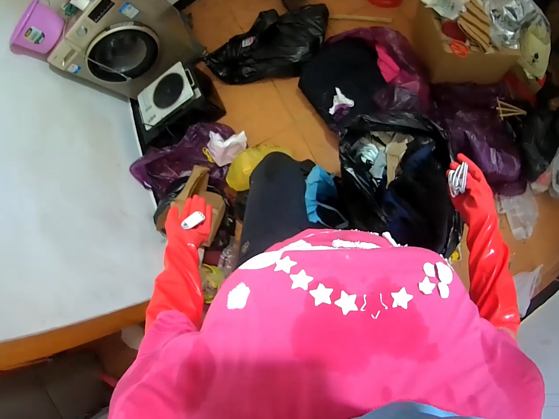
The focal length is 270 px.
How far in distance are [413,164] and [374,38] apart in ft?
2.499

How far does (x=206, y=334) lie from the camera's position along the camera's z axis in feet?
0.730

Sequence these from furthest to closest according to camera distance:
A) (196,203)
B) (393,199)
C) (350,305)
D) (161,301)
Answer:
(393,199) > (196,203) > (161,301) > (350,305)

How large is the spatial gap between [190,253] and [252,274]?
0.341m

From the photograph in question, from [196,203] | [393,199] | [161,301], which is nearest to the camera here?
[161,301]

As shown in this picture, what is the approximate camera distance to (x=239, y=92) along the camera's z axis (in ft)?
5.074

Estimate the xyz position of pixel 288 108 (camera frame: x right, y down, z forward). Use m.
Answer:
(0.053, -0.556, 1.430)

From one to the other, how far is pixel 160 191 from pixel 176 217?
3.948 feet

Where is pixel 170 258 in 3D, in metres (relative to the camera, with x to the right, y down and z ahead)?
(-0.225, 0.105, 0.524)

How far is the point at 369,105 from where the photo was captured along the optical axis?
1190 millimetres

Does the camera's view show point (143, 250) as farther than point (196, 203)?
Yes

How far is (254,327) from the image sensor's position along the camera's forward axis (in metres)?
0.221

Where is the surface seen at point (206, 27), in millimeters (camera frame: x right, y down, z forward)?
(-520, -1345, 1620)

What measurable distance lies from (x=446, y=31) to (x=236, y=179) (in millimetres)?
1247

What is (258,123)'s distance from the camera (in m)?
1.490

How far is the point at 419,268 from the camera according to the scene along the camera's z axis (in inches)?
10.01

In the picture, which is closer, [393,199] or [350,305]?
[350,305]

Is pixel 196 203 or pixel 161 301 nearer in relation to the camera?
pixel 161 301

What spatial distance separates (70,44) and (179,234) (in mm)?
1335

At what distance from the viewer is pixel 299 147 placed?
144.6 cm

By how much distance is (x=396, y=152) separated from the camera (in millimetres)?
875

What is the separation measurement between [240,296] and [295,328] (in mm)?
68

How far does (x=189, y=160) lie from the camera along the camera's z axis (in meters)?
1.633
